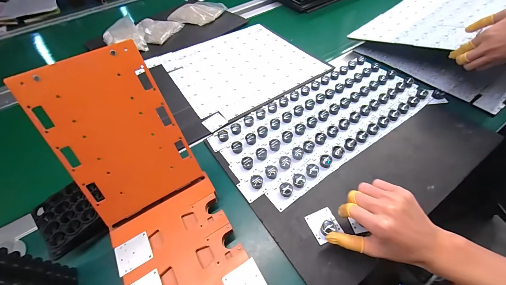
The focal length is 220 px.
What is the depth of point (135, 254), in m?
0.33
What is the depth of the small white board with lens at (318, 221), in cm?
35.4
